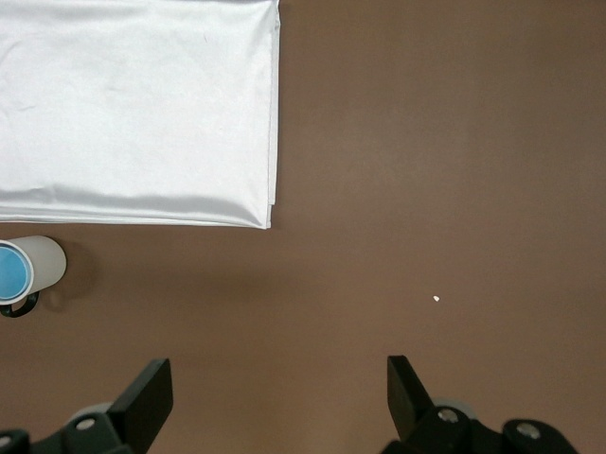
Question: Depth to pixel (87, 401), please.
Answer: about 63.5 cm

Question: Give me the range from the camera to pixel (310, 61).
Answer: about 57.2 cm

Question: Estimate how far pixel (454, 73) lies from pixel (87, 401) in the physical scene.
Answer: about 82.6 cm

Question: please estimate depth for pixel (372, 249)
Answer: about 60.4 cm

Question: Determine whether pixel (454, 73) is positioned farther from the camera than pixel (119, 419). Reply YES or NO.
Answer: YES

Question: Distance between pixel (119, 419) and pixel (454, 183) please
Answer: about 58.1 cm

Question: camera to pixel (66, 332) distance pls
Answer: about 62.1 cm

